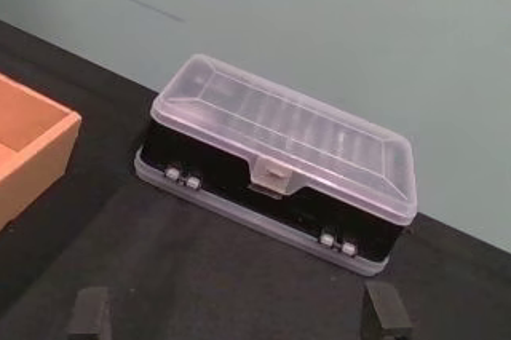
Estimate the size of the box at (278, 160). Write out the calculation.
Physical size ≈ 15.3 cm
Edges: (153, 108), (413, 218)
Apparent size = √((413 − 153)² + (218 − 108)²) = 282 px
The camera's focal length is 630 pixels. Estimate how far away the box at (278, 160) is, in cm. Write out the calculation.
Distance from the camera = focal length × physical size / apparent size = 630 × 15.3 / 282 = 34.2 cm
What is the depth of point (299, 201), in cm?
35.5
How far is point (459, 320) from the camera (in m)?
0.35
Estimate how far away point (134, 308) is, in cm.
29.1
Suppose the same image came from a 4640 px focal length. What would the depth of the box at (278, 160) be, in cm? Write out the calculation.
Distance from the camera = focal length × physical size / apparent size = 4640 × 15.3 / 282 = 251.7 cm
